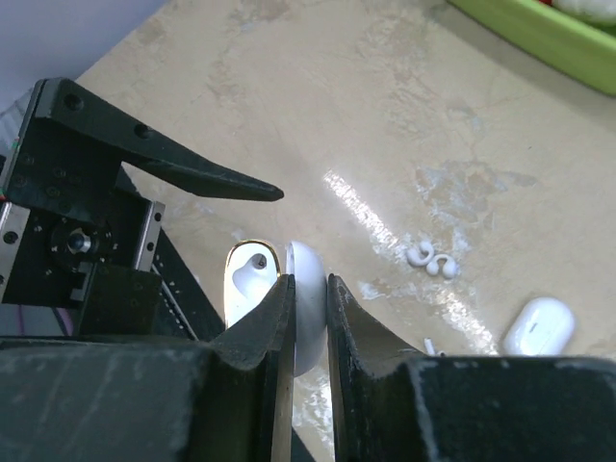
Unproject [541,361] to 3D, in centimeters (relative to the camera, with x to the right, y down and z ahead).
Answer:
(2.0, 1.1, 3.3)

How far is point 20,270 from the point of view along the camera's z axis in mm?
181

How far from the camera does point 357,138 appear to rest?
433 mm

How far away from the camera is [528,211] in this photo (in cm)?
36.3

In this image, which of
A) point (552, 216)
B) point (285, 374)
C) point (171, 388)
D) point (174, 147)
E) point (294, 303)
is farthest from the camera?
point (552, 216)

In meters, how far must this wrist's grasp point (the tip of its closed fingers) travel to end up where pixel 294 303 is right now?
0.03

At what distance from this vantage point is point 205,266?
43.5cm

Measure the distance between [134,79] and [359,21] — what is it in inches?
13.19

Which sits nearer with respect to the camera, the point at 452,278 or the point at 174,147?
the point at 174,147

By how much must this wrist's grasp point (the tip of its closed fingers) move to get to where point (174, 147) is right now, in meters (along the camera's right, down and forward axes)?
(-0.073, -0.065, 0.050)

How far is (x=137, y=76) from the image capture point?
55.4cm

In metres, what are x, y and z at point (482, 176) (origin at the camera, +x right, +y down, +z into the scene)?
(0.170, -0.061, 0.384)

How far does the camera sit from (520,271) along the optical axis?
1.148ft

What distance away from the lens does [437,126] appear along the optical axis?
0.41 m

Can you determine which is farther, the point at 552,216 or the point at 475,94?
the point at 475,94

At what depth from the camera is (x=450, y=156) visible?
399mm

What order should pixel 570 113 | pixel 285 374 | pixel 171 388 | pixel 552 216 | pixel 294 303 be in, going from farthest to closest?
pixel 570 113 > pixel 552 216 > pixel 294 303 > pixel 285 374 > pixel 171 388

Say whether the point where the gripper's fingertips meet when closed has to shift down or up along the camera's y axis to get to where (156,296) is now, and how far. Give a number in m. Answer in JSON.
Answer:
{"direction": "down", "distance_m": 0.020}

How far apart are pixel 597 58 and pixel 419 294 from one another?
0.26m

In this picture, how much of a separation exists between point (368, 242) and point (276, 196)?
0.630 feet

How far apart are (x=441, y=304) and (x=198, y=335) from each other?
25.6 centimetres

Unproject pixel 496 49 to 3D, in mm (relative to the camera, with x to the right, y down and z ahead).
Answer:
(203, -210, 421)

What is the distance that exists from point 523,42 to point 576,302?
271mm

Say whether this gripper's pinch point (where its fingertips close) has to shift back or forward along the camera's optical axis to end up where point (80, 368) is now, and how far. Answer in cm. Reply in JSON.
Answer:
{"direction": "back", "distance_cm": 11.6}

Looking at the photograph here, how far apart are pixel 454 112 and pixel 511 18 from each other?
101mm

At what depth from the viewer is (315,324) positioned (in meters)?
0.14

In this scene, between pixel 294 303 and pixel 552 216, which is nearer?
pixel 294 303
